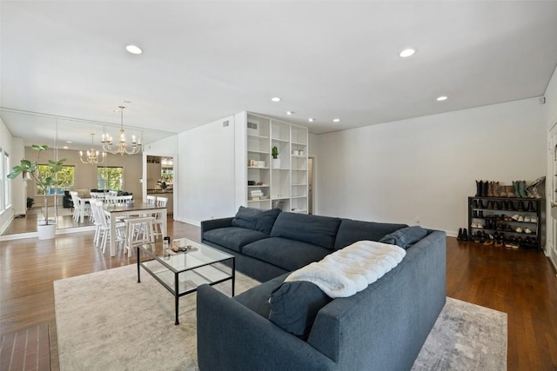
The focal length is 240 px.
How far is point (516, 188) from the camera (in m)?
4.55
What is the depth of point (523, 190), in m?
4.48
